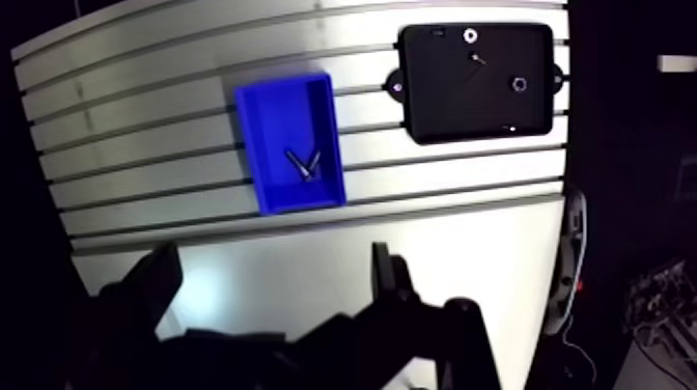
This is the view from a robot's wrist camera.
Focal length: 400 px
Question: what's the real distance the spot at [380, 145] to the spot at [270, 267]
In cm, please. No need to be exact. Reply in plain English.
Answer: It's about 23 centimeters.

Question: what's the real distance the spot at [560, 247] to the spot at [638, 76]
In cm, please. No need to be exact. Reply in plain English.
Answer: It's about 141 centimeters.

Question: what's the real distance the spot at [534, 226] to the spot at [238, 29]
In cm, please. No need to be exact. Reply in plain English.
Answer: It's about 50 centimeters.

Question: How far away from the viewer does the spot at [560, 247] sit (cm)? No need to be exact. Reply in plain English.
Answer: The camera is 58 centimeters from the spot at [560, 247].

